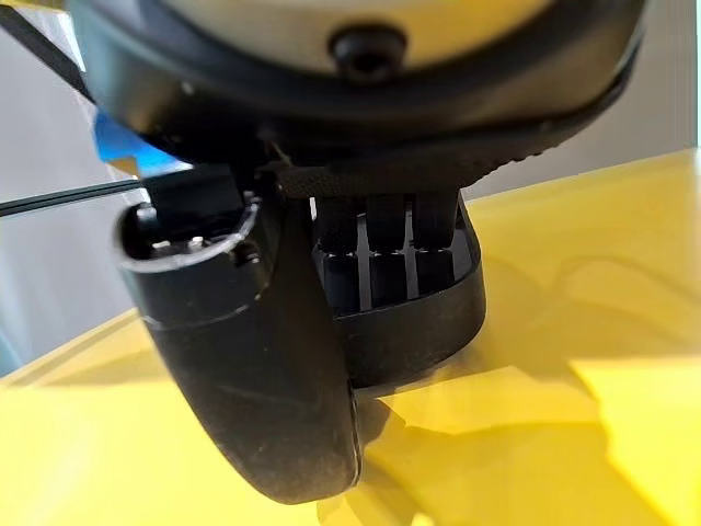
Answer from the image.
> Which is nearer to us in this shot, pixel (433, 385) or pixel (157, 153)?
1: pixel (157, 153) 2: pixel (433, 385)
1: pixel (157, 153)
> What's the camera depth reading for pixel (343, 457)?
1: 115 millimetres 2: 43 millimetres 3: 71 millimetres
3: 71 millimetres
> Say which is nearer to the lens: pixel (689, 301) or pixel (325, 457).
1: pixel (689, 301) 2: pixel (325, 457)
2: pixel (325, 457)
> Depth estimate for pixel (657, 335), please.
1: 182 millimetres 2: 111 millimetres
2: 111 millimetres
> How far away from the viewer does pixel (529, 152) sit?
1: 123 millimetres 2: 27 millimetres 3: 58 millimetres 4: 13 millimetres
3: 58 millimetres
